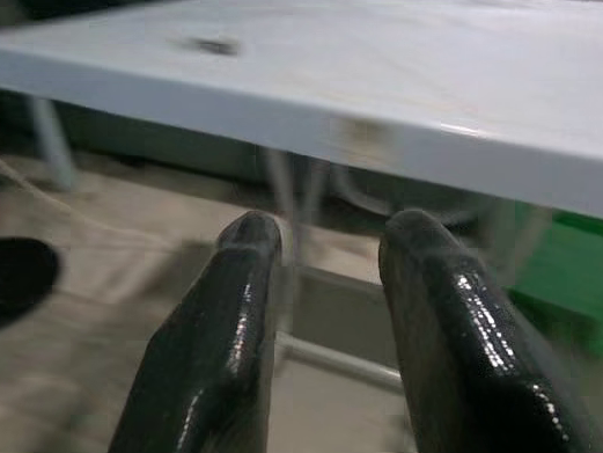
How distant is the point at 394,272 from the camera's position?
90 mm

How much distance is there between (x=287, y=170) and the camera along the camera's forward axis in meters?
0.766

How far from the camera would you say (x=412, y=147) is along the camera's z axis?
0.302 m

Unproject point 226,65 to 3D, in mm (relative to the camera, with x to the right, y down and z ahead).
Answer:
(-64, -137, 387)

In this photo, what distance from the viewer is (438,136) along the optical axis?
0.292 metres

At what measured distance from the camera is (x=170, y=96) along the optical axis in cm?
35.8

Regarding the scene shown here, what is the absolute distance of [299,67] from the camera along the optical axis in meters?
0.383

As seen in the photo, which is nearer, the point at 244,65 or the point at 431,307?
the point at 431,307

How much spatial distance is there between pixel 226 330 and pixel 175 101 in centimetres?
33.0

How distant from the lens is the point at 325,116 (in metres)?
0.314

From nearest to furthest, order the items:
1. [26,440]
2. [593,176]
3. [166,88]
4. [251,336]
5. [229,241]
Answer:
[251,336]
[229,241]
[593,176]
[166,88]
[26,440]

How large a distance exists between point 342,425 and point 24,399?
2.102 feet

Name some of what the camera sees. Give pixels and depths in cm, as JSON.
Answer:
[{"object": "keys", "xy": [211, 45], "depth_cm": 44.4}]

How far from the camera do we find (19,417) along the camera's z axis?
35.84 inches

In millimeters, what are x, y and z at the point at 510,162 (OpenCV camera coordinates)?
(128, -39, 284)

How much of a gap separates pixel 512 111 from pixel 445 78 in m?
0.078

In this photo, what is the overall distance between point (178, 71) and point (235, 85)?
0.194ft

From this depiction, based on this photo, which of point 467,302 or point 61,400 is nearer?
point 467,302
